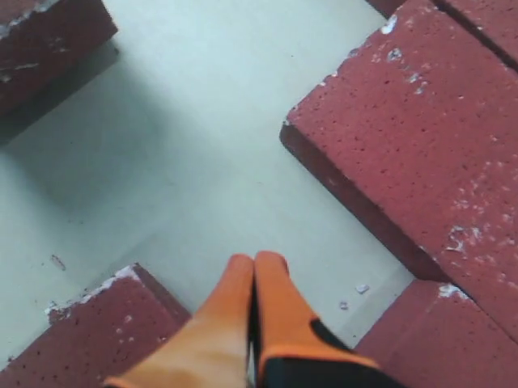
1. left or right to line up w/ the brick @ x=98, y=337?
left
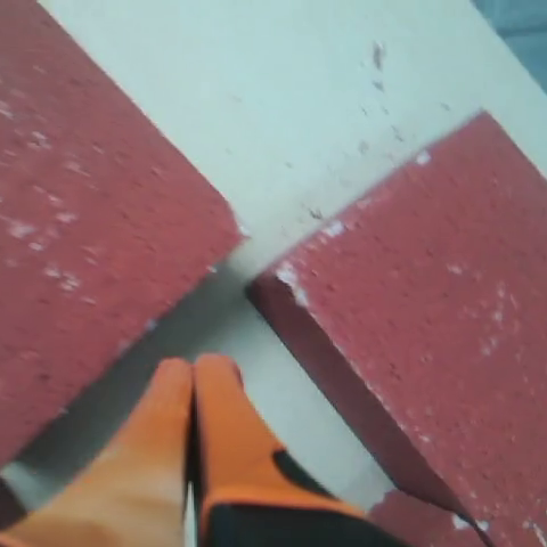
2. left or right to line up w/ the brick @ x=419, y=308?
right
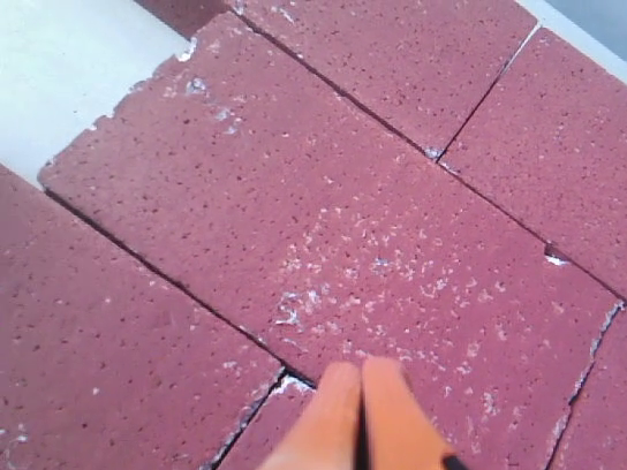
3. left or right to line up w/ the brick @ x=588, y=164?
right
